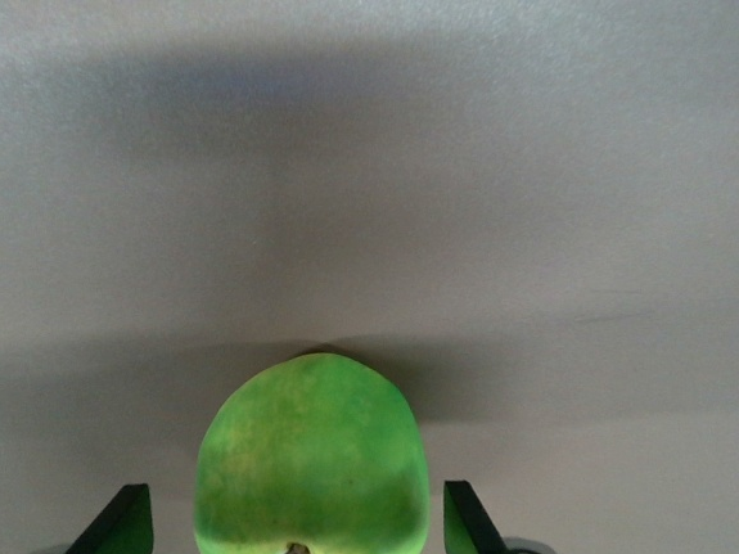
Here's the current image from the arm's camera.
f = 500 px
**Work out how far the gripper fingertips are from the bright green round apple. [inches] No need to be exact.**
1 inch

